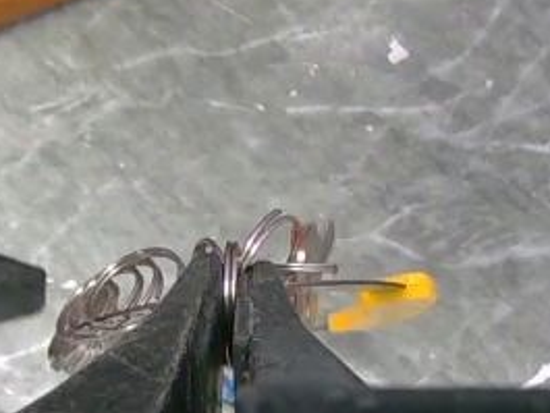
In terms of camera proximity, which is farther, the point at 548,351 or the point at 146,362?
the point at 548,351

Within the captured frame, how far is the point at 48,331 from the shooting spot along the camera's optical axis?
0.449 meters

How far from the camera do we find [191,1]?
47.6cm

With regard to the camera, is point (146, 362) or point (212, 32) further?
point (212, 32)

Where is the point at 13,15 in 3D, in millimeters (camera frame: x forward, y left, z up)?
(473, 154, 112)

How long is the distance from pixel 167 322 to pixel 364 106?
1.167ft

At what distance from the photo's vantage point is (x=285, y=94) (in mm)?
459

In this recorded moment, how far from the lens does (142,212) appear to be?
1.495ft

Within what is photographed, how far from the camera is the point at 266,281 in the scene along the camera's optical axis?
0.428ft

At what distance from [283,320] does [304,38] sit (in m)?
0.371

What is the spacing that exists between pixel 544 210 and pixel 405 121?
3.44 inches

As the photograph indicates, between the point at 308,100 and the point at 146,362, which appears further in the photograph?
the point at 308,100

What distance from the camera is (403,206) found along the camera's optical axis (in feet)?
1.443

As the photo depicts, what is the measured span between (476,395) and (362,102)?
425mm

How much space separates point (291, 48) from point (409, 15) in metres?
0.070

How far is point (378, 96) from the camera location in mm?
453

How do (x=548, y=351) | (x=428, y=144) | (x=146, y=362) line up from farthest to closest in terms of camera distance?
1. (x=428, y=144)
2. (x=548, y=351)
3. (x=146, y=362)

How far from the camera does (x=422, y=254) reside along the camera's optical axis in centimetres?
43.4

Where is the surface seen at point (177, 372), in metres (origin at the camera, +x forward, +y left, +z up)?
(0.092, 0.011, -0.019)

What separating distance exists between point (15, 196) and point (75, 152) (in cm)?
4.2

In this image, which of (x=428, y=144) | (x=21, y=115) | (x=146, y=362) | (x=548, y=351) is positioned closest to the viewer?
(x=146, y=362)

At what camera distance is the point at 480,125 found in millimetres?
443

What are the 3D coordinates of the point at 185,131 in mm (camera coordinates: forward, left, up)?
(462, 51, 43)
